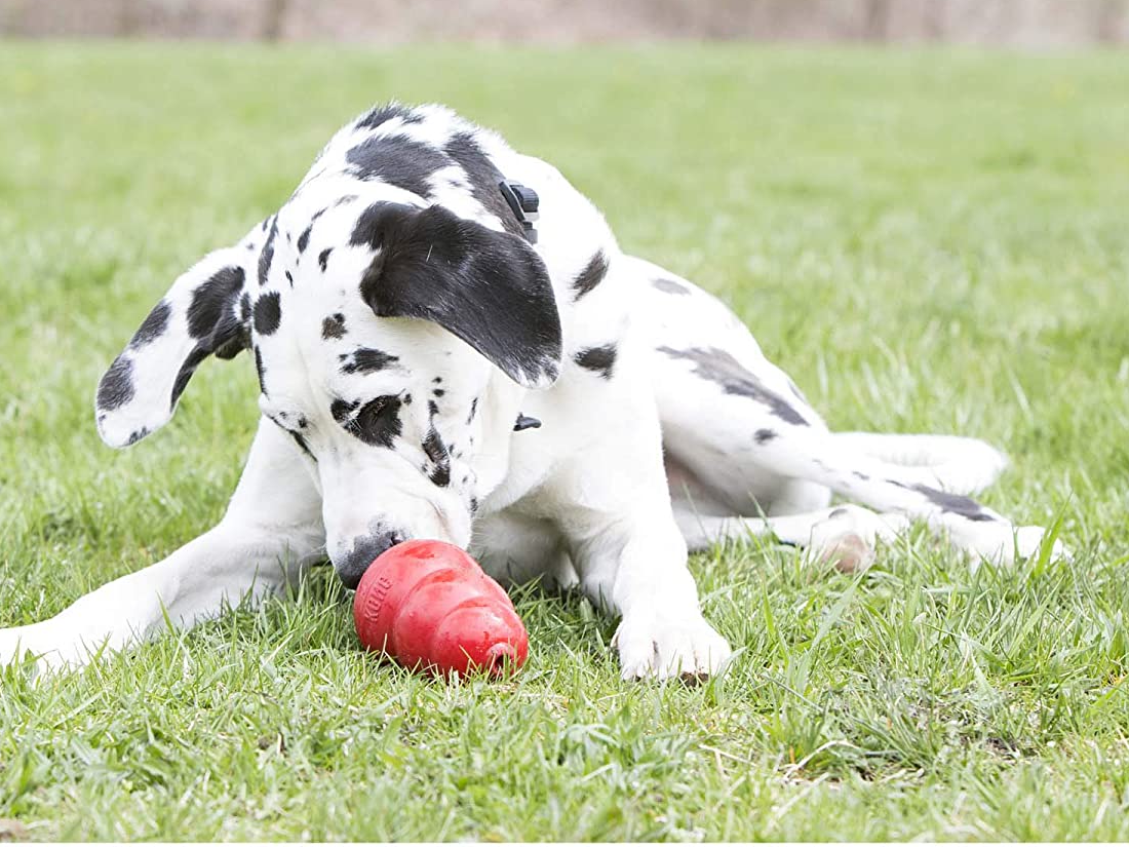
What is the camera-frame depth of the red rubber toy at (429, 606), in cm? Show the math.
Opposite edges: (355, 628), (526, 629)
Real size across the line of sight ≈ 30.4 cm
Apparent size = √((526 − 355)² + (629 − 628)²) = 171 px
Focal length ≈ 1560 px
Depth = focal length × real size ÷ apparent size = 1560 × 30.4 ÷ 171 = 277.3 cm
